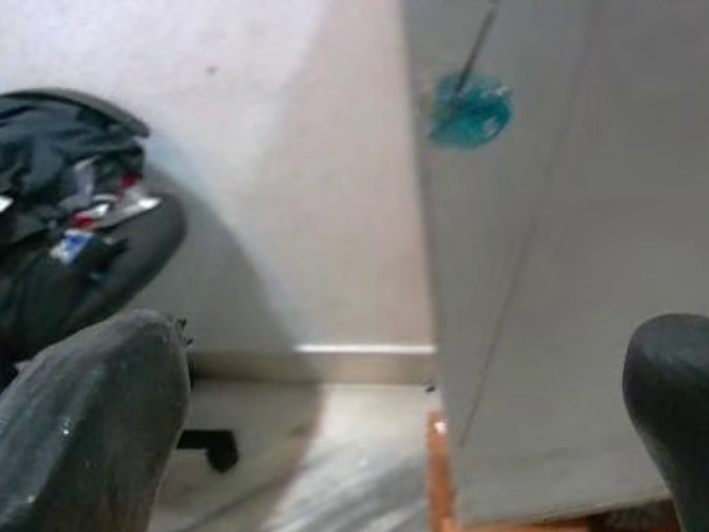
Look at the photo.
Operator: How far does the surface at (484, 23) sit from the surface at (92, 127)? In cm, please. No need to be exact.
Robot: 83
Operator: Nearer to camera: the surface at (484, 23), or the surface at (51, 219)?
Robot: surface at (484, 23)
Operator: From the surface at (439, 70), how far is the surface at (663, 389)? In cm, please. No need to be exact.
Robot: 51
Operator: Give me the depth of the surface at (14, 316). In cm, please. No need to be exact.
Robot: 92
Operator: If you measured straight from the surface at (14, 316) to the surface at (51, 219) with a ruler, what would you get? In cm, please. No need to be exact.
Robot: 19
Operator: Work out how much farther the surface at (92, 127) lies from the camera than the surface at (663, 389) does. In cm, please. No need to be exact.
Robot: 111
